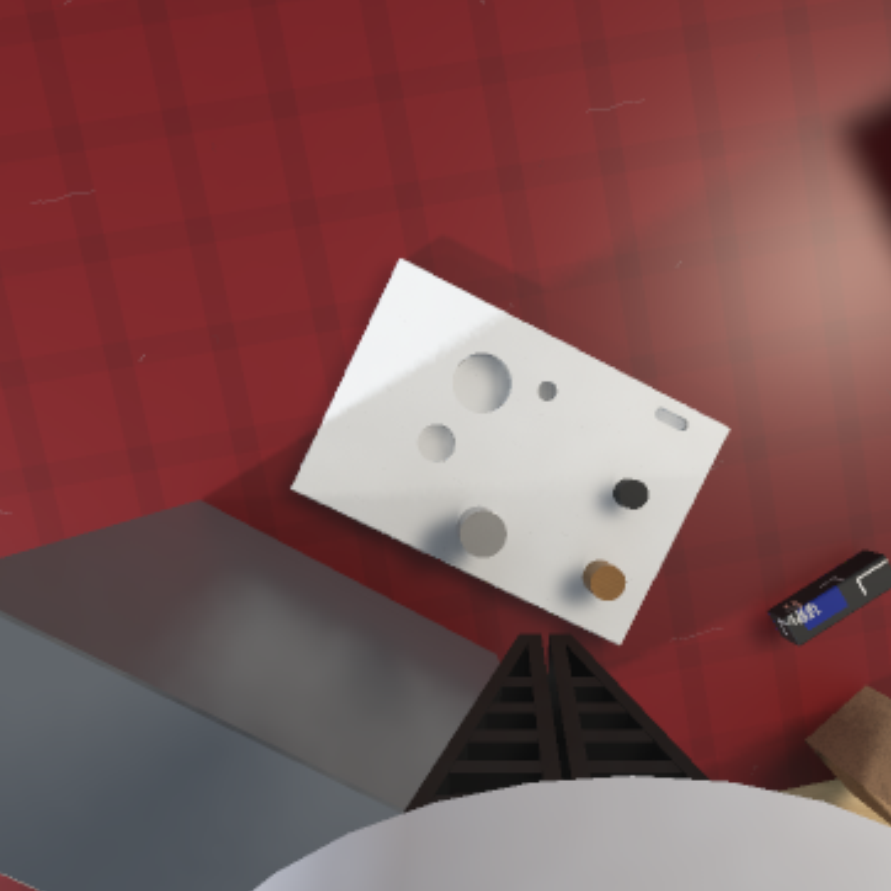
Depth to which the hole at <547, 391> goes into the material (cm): 0.7
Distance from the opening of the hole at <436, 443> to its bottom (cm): 0.6
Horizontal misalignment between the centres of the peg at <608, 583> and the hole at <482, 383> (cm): 10.3
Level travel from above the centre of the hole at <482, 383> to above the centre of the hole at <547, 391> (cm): 3.0
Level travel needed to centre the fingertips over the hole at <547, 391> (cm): 7.0
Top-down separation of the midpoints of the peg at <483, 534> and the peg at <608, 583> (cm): 6.0
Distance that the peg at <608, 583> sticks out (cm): 1.8
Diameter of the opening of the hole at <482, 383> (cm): 2.7
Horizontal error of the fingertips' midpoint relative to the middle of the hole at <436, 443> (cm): 3.3
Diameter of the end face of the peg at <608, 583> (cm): 1.6
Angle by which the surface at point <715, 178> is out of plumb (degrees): 90
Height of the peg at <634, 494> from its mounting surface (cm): 1.2
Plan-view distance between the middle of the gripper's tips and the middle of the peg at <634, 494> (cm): 8.1
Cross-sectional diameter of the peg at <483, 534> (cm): 2.0
